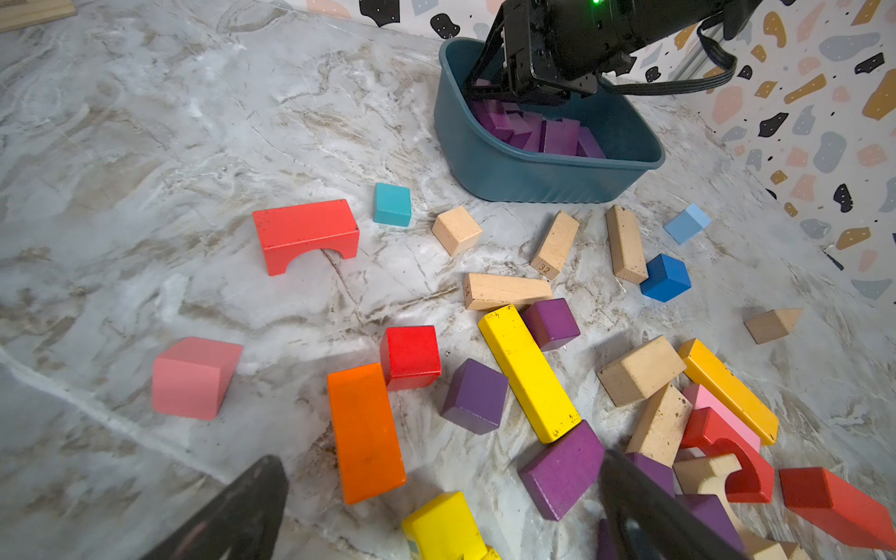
Question: Pick the one closer to the gripper's fingertips: the red block near (x=297, y=230) or the yellow bar near (x=546, y=403)?
Answer: yellow bar

Question: Which is positioned closer to the gripper's fingertips, the purple bar near (x=561, y=473) or the orange block near (x=368, y=451)?
Answer: orange block

